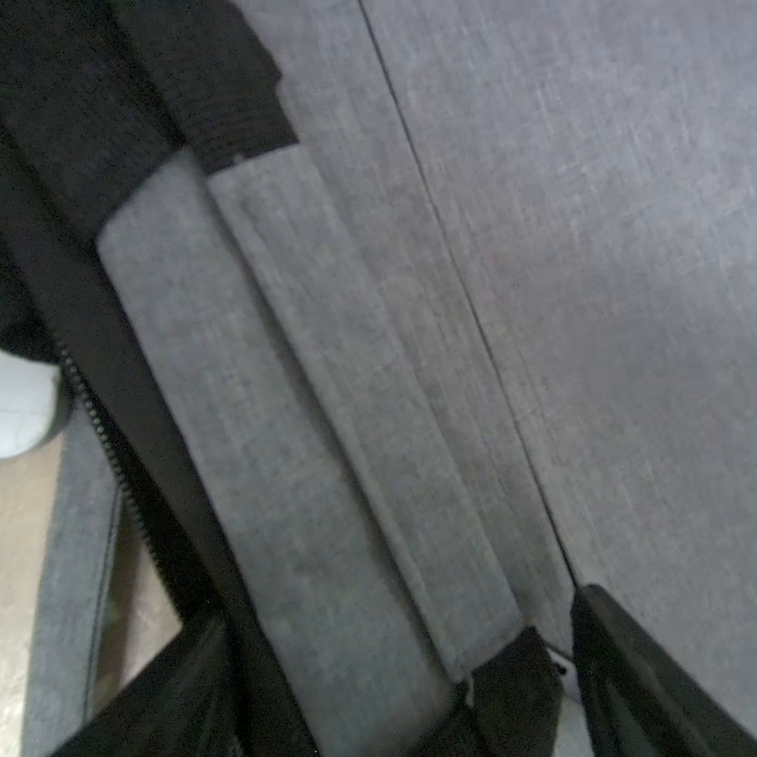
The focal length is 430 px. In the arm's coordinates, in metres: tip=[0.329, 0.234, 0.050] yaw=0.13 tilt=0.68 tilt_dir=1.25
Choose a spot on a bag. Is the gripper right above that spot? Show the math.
Bag: at (665, 294)
Going straight down, the gripper lands at: (412, 616)
Gap right in the picture ≈ 0.078 m
Gap up in the picture ≈ 0.078 m
Picture right, in the arm's axes = (cos(yaw), sin(yaw)) = (cos(0.13), sin(0.13)) = (0.992, 0.130)
Picture up, in the arm's axes = (-sin(yaw), cos(yaw)) = (-0.130, 0.992)
Move = gap right · picture right + gap up · picture up = 0.078 · (0.992, 0.130) + 0.078 · (-0.130, 0.992) = (0.067, 0.088) m
New position = tip + move = (0.329, 0.234) + (0.067, 0.088) = (0.396, 0.322) m
Length of the move = √(0.067² + 0.088²) = 0.111 m
Lined up (within 0.02 m)? 0.111 ≥ 0.02, so no
